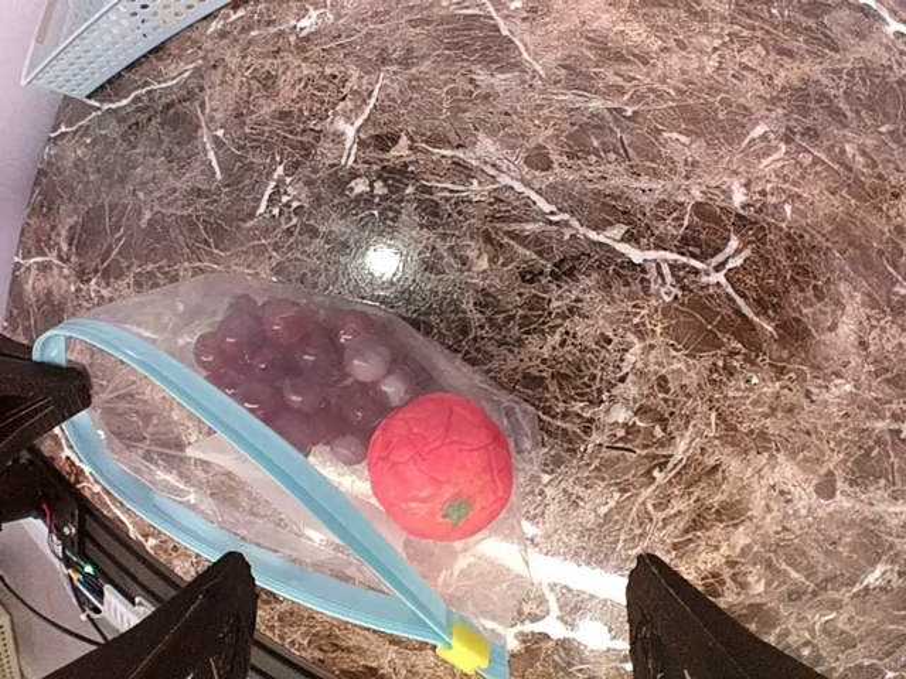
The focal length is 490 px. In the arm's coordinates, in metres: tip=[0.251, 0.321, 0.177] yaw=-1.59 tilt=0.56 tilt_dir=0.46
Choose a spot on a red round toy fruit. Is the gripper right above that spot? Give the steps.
Red round toy fruit: at (439, 456)
Where the gripper would land: (530, 450)
Offset right in the image ≈ -0.028 m
Offset up in the image ≈ 0.010 m
Image right, in the arm's axes = (cos(yaw), sin(yaw)) = (cos(-1.59), sin(-1.59)) = (-0.019, -1.000)
Image up, in the arm's axes = (-sin(yaw), cos(yaw)) = (1.000, -0.019)
Move = offset right · image right + offset up · image up = -0.028 · (-0.019, -1.000) + 0.010 · (1.000, -0.019) = (0.011, 0.028) m
Goal = tip + move = (0.251, 0.321) + (0.011, 0.028) = (0.262, 0.349) m
Distance to move = √(0.011² + 0.028²) = 0.030 m
Lined up (within 0.02 m)? 0.030 ≥ 0.02, so no
